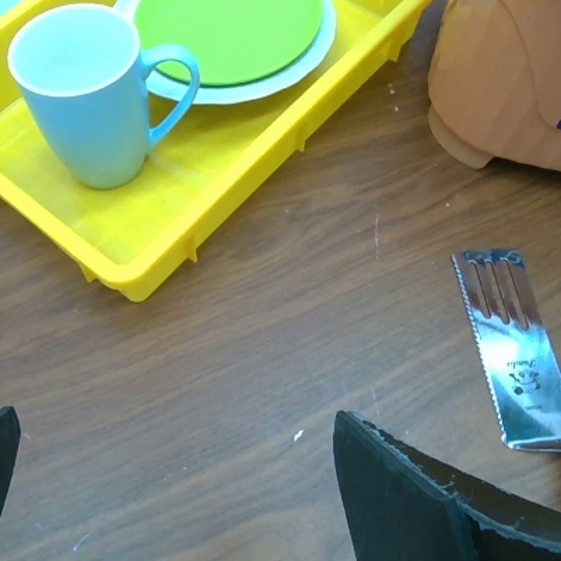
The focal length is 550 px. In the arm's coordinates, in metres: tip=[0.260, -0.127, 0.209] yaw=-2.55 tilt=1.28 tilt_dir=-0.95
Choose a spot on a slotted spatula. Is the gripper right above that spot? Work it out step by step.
Slotted spatula: pixel (535, 412)
Where the gripper would land: (213, 511)
Offset right in the picture ~ 0.200 m
Offset up in the picture ~ 0.057 m
Picture right, in the arm's axes = (cos(yaw), sin(yaw)) = (cos(-2.55), sin(-2.55)) = (-0.830, -0.558)
Picture up, in the arm's axes = (-sin(yaw), cos(yaw)) = (0.558, -0.830)
Move = offset right * picture right + offset up * picture up = 0.200 * (-0.830, -0.558) + 0.057 * (0.558, -0.830) = (-0.134, -0.159) m
Target = tip + move = (0.260, -0.127) + (-0.134, -0.159) = (0.126, -0.286) m
Distance to move = sqrt((-0.134)**2 + (-0.159)**2) = 0.208 m
Lined up (within 0.02 m)? 0.208 >= 0.02, so no
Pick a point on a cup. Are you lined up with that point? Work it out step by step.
Cup: pixel (80, 69)
Where the gripper would land: (213, 511)
Offset right in the picture ~ -0.082 m
Offset up in the picture ~ 0.269 m
Picture right, in the arm's axes = (cos(yaw), sin(yaw)) = (cos(-2.55), sin(-2.55)) = (-0.830, -0.558)
Picture up, in the arm's axes = (-sin(yaw), cos(yaw)) = (0.558, -0.830)
Move = offset right * picture right + offset up * picture up = -0.082 * (-0.830, -0.558) + 0.269 * (0.558, -0.830) = (0.218, -0.178) m
Target = tip + move = (0.260, -0.127) + (0.218, -0.178) = (0.478, -0.305) m
Distance to move = sqrt(0.218**2 + (-0.178)**2) = 0.281 m
Lined up (within 0.02 m)? 0.281 >= 0.02, so no
